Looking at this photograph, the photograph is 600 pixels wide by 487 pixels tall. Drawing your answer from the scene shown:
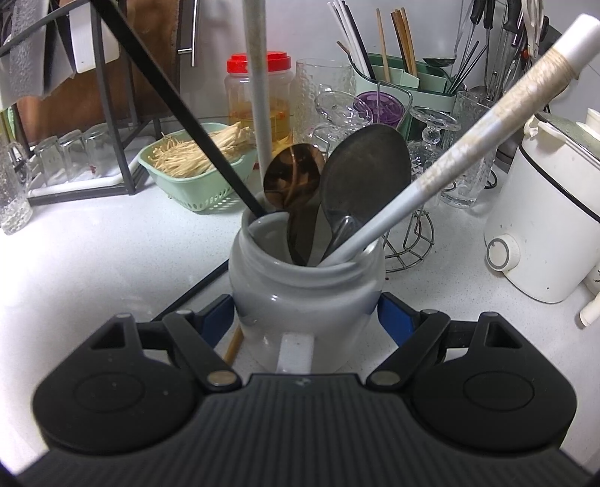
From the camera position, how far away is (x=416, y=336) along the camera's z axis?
0.07 meters

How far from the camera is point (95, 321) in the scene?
0.638 ft

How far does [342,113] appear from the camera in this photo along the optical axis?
0.25 m

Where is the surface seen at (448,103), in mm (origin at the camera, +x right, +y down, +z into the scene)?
(207, -181, 326)

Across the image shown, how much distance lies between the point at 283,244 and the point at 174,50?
1.208 feet

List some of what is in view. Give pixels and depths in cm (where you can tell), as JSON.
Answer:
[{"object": "dark spoon", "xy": [364, 176]}, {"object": "white utensil handle", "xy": [257, 94]}, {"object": "long white handle", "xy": [479, 138], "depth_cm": 4.9}, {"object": "black chopstick", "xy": [169, 101]}, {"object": "grey ceramic jar", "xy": [300, 296], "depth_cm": 9.9}, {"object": "gold spoon", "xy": [293, 180], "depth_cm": 11.3}]

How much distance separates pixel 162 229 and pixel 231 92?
0.20 metres

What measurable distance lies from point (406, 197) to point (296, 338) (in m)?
0.06

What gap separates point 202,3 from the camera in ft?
0.99

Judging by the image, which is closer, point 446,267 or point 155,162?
point 446,267

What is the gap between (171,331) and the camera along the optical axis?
70 millimetres

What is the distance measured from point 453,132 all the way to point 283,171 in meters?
0.24

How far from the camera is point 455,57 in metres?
0.33

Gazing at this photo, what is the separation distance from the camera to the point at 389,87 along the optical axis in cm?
31.2

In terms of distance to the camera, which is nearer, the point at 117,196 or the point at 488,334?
the point at 488,334

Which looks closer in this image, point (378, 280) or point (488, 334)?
point (488, 334)

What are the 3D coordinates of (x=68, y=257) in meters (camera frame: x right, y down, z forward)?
(-0.287, 0.033, 0.246)

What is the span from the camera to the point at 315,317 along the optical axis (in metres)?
0.10
